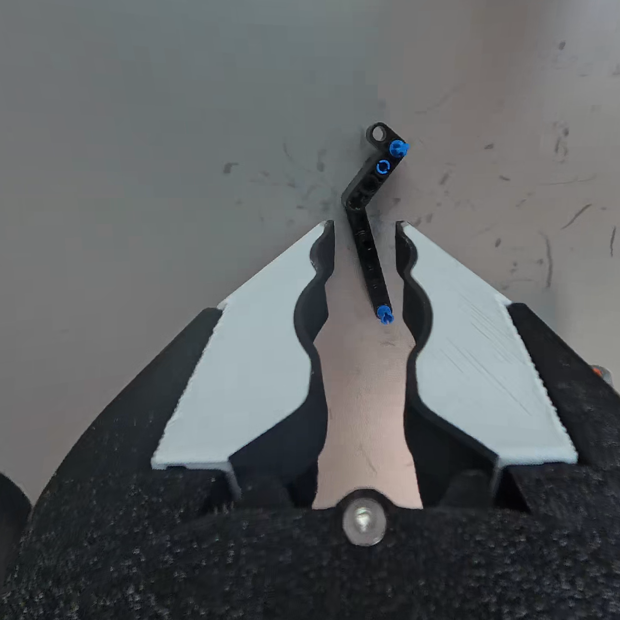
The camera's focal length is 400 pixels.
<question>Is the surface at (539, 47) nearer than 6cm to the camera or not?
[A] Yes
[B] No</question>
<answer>B</answer>
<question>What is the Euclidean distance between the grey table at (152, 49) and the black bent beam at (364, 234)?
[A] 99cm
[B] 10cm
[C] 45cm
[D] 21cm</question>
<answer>B</answer>
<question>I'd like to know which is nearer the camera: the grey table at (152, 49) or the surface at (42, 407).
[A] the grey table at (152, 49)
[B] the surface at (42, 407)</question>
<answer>A</answer>
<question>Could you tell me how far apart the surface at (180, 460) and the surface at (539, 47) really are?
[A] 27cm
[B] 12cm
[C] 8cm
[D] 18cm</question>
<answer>D</answer>
